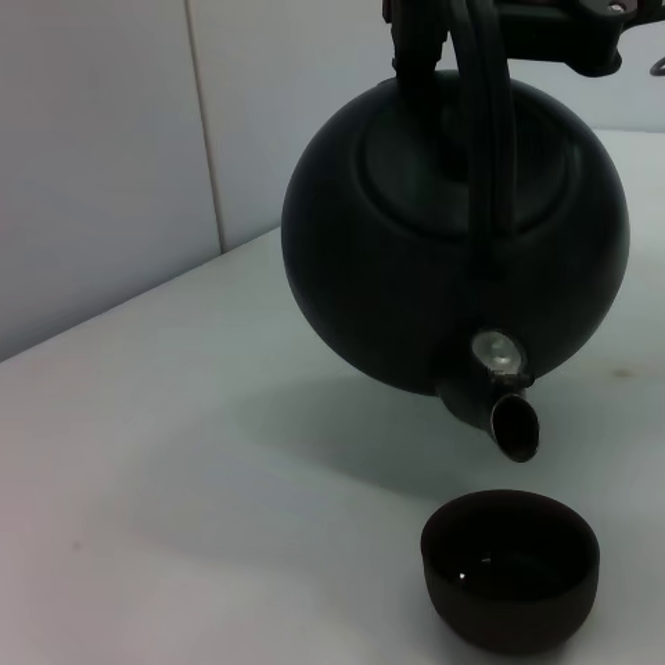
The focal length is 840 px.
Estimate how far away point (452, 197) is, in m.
0.255
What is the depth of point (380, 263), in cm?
26.0
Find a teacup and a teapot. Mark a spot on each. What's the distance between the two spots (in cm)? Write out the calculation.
Teacup: pixel (507, 568), depth ≈ 26.6 cm
Teapot: pixel (456, 265), depth ≈ 25.3 cm
Difference in the image plane ≈ 9.6 cm
Depth difference = 26.6 − 25.3 = 1.3 cm
Total distance = √(difference in the image plane² + depth difference²) = √(9.6² + 1.3²) = 9.7 cm
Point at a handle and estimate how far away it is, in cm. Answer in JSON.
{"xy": [484, 125], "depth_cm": 23.0}
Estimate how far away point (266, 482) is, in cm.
32.7
